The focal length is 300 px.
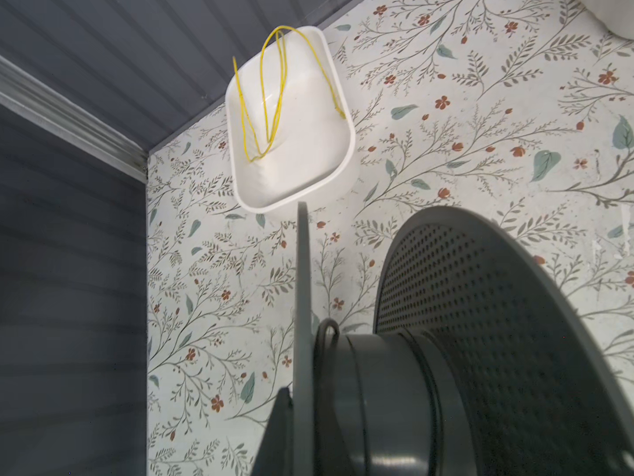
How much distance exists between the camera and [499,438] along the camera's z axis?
0.094 m

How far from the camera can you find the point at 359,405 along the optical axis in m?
0.104

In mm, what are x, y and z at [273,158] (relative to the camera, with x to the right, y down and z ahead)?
(-67, -112, 440)

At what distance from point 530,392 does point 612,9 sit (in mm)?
376

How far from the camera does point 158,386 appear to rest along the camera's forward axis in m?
0.408

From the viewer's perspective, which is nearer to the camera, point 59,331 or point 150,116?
point 59,331

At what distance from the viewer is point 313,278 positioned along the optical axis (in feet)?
1.186

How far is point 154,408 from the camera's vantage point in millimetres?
400

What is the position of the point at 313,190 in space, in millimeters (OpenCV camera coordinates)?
(-5, -48, 322)

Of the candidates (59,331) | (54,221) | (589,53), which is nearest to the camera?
(589,53)

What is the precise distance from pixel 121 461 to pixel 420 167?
54.8 centimetres

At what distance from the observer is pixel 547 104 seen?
0.312 m

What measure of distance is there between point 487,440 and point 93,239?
23.13 inches

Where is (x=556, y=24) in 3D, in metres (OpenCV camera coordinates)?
(0.255, -0.215, 0.332)

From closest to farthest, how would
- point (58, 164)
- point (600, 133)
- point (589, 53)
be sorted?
1. point (600, 133)
2. point (589, 53)
3. point (58, 164)

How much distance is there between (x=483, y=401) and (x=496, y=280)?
0.038m

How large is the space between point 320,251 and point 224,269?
0.151 meters

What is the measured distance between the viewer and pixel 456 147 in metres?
0.337

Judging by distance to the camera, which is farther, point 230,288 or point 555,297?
point 230,288

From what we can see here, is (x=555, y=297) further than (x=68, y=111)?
No

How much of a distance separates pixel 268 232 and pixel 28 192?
373 millimetres

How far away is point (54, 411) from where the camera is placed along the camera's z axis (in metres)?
0.358

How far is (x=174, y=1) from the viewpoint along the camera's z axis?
432mm
